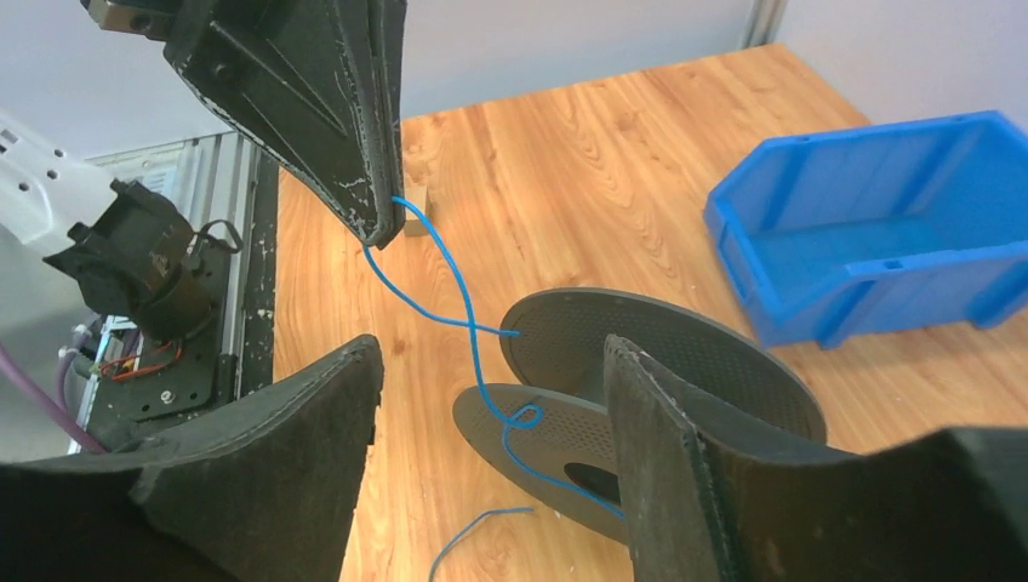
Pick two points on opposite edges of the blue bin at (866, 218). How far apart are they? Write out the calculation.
Physical span ≈ 17.2 cm
Opposite edges: (859, 129), (885, 331)
Span in pixels = √((885 - 859)² + (331 - 129)²) = 204 px
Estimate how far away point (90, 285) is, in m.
0.390
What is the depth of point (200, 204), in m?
0.608
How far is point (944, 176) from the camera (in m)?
0.481
